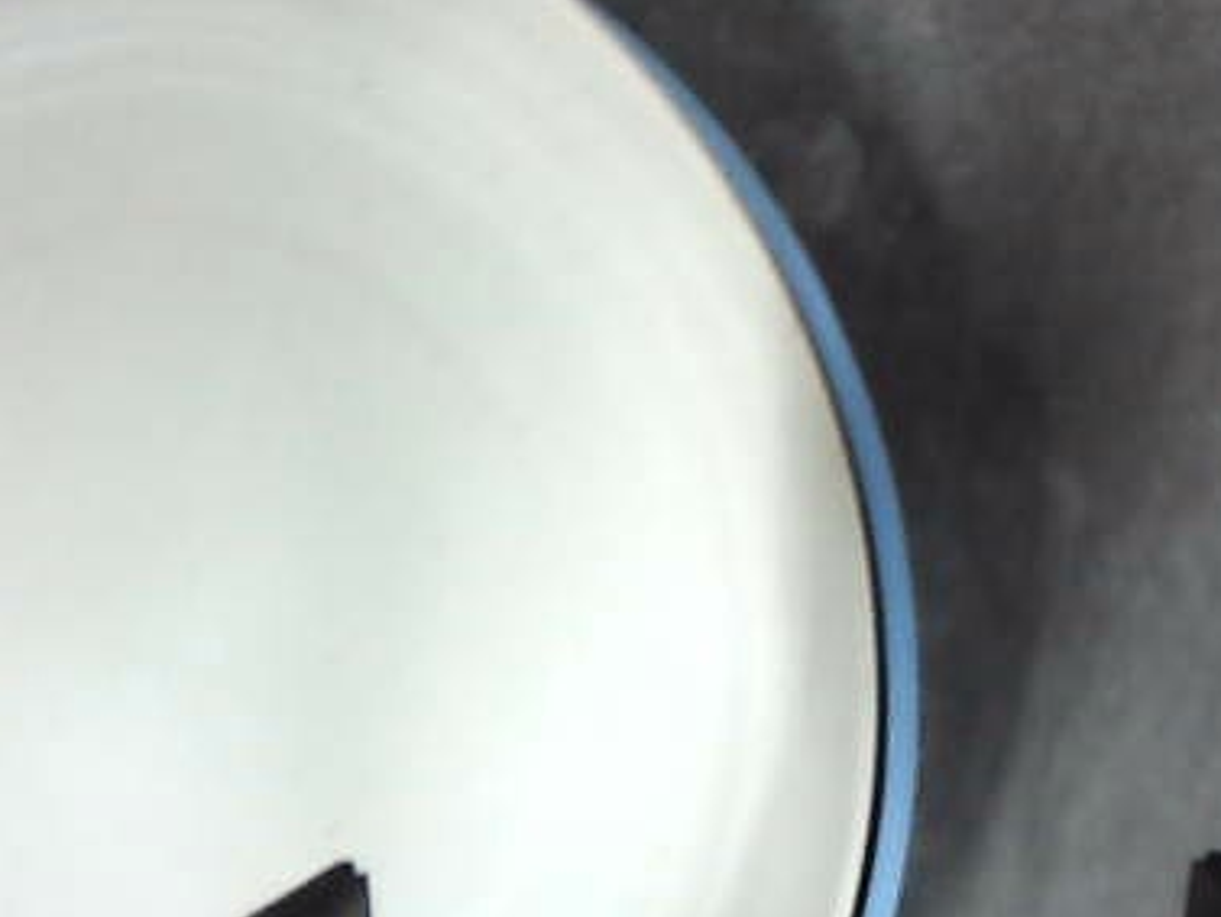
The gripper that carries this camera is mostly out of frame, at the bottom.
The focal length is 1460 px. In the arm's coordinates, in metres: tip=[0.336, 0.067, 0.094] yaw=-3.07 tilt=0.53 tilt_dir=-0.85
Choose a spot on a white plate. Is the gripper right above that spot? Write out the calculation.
White plate: pixel (283, 448)
Going straight down, the gripper lands at: (897, 841)
Offset right in the image ~ -0.090 m
Offset up in the image ~ 0.047 m
Image right, in the arm's axes = (cos(yaw), sin(yaw)) = (cos(-3.07), sin(-3.07)) = (-0.997, -0.072)
Image up, in the arm's axes = (-sin(yaw), cos(yaw)) = (0.072, -0.997)
Move = offset right * image right + offset up * image up = -0.090 * (-0.997, -0.072) + 0.047 * (0.072, -0.997) = (0.093, -0.040) m
New position = tip + move = (0.336, 0.067) + (0.093, -0.040) = (0.429, 0.027) m
Distance to move = sqrt(0.093**2 + (-0.040)**2) = 0.101 m
Lined up (within 0.02 m)? 0.101 >= 0.02, so no
